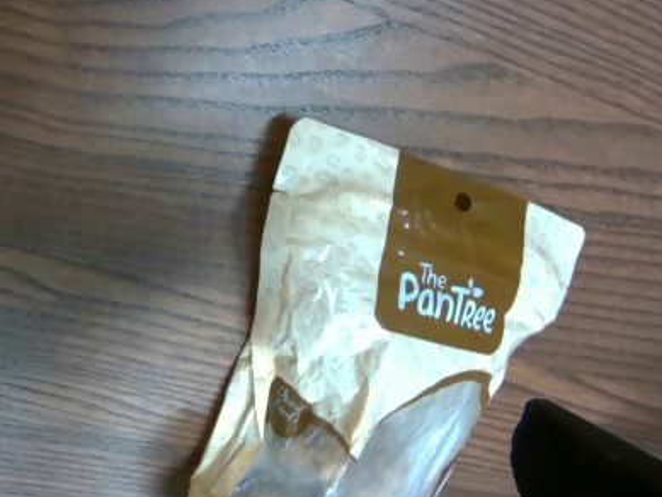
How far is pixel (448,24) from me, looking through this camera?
Its depth is about 22.0cm.
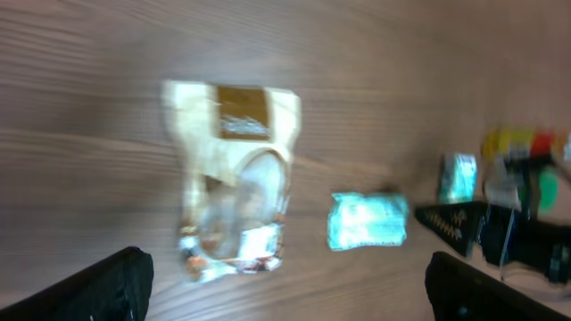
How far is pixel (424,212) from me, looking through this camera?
Its depth is about 36.6cm.
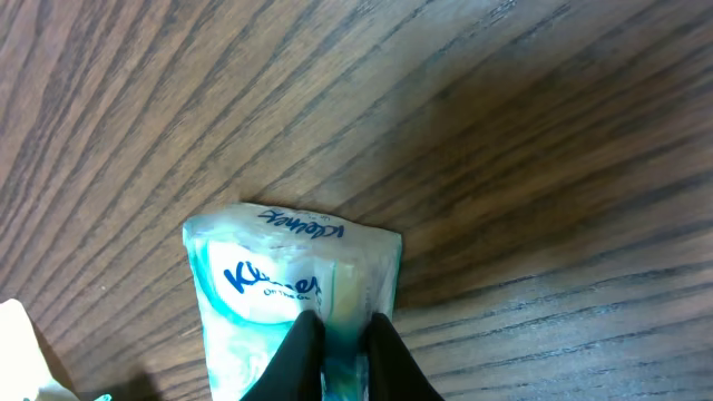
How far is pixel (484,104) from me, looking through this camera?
Its depth is about 8.0cm.
